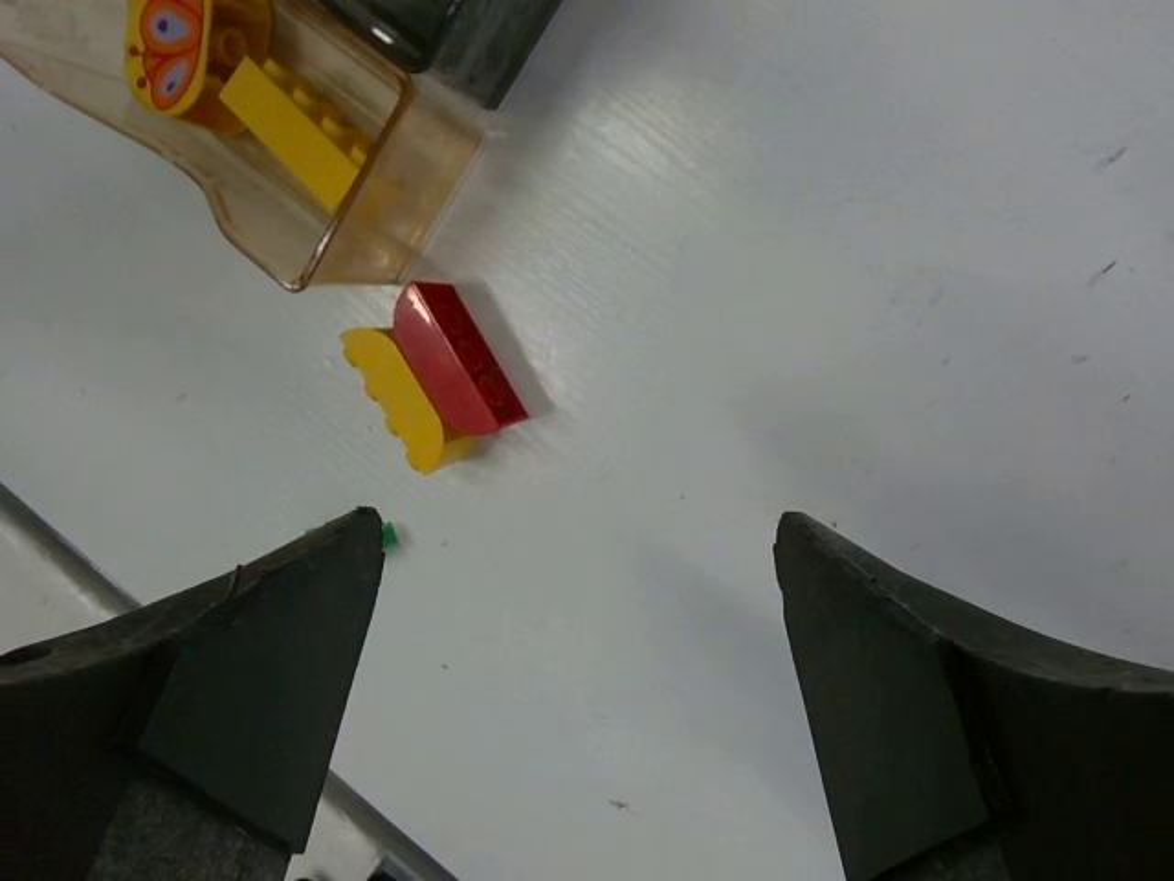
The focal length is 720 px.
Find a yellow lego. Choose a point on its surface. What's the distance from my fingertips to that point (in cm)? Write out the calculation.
Where the fingertips would meet: at (575, 527), depth ≈ 14.9 cm
Yellow lego: at (299, 127), depth ≈ 26.3 cm
Ahead = object depth − fingertip depth = 26.3 − 14.9 = 11.4 cm
Right of the fingertips ≈ -10.6 cm
Down from the fingertips ≈ -13.2 cm
Distance = √(ahead² + right² + down²) = √(11.4² + (-10.6)² + (-13.2)²) = 20.4 cm
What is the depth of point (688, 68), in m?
0.260
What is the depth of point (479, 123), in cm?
27.4
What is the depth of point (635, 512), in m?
0.292
